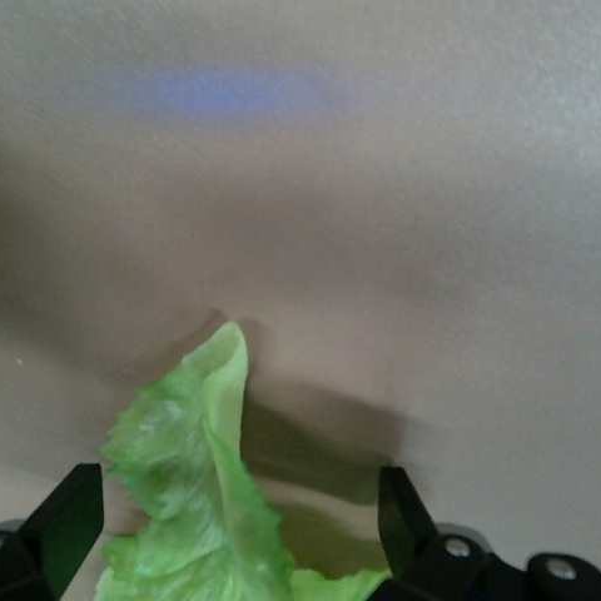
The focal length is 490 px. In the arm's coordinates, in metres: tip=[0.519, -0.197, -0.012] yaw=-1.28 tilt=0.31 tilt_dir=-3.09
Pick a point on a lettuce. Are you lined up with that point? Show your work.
Lettuce: pixel (208, 545)
Spot straight below the gripper: (245, 478)
Offset right in the picture ≈ -0.007 m
Offset up in the picture ≈ 0.000 m
Picture right, in the arm's axes = (cos(yaw), sin(yaw)) = (cos(-1.28), sin(-1.28)) = (0.287, -0.958)
Picture up, in the arm's axes = (-sin(yaw), cos(yaw)) = (0.958, 0.287)
Move = offset right * picture right + offset up * picture up = -0.007 * (0.287, -0.958) + 0.000 * (0.958, 0.287) = (-0.002, 0.007) m
Target = tip + move = (0.519, -0.197) + (-0.002, 0.007) = (0.517, -0.190) m
Length of the move = sqrt((-0.002)^2 + 0.007^2) = 0.007 m
Lined up (within 0.02 m)? 0.007 < 0.02, so yes
